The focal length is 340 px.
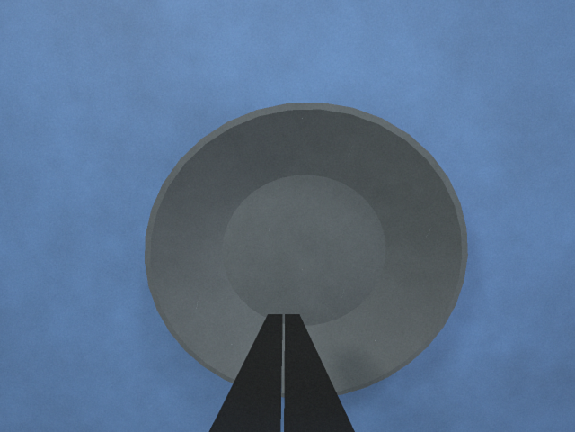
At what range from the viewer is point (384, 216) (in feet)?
0.612

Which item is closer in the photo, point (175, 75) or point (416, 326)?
point (175, 75)

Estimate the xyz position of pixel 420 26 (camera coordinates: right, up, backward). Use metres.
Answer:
(0.065, 0.092, -0.163)

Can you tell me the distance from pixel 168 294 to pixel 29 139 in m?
0.111

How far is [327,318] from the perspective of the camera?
0.208 meters

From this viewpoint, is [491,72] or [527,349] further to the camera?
[527,349]

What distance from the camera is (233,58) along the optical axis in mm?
168

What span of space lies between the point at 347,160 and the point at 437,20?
7.9cm

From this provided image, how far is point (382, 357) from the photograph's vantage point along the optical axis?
19.7 centimetres

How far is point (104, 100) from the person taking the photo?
0.174 metres

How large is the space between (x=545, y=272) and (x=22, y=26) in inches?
12.38

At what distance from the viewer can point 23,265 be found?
0.662 feet

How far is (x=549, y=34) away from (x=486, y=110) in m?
0.043

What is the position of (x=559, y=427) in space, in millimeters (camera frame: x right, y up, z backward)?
(194, -151, -239)

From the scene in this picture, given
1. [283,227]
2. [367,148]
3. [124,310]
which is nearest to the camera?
[367,148]

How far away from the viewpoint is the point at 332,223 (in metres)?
0.189

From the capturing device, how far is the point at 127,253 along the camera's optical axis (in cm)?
19.9
